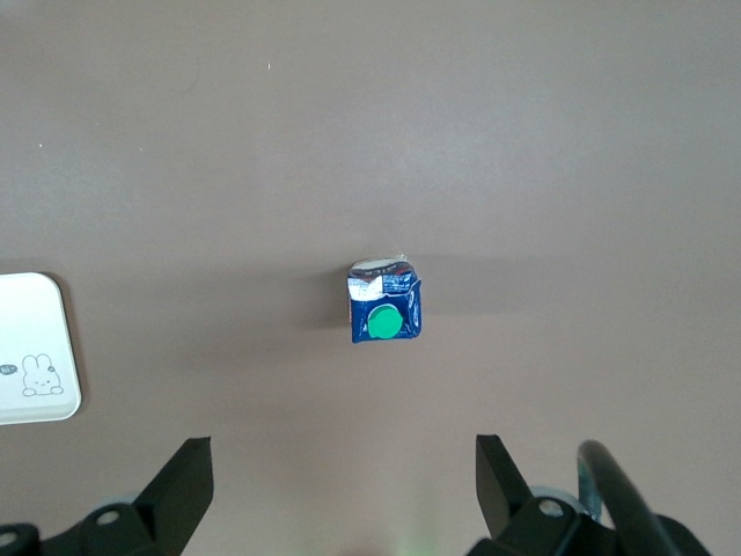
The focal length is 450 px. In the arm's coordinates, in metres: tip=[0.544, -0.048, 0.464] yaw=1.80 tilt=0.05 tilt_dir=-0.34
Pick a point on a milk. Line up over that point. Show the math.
Milk: at (384, 311)
Going straight down, the gripper lands at: (367, 297)
Gap right in the picture ≈ 0.017 m
Gap up in the picture ≈ -0.012 m
Picture right, in the arm's axes = (cos(yaw), sin(yaw)) = (cos(1.80), sin(1.80)) = (-0.227, 0.974)
Picture up, in the arm's axes = (-sin(yaw), cos(yaw)) = (-0.974, -0.227)
Move = gap right * picture right + gap up * picture up = 0.017 * (-0.227, 0.974) + (-0.012) * (-0.974, -0.227) = (0.008, 0.019) m
Target = tip + move = (0.544, -0.048) + (0.008, 0.019) = (0.552, -0.029) m
Length of the move = sqrt(0.008^2 + 0.019^2) = 0.021 m
Already lined up (within 0.02 m)? 0.021 >= 0.02, so no
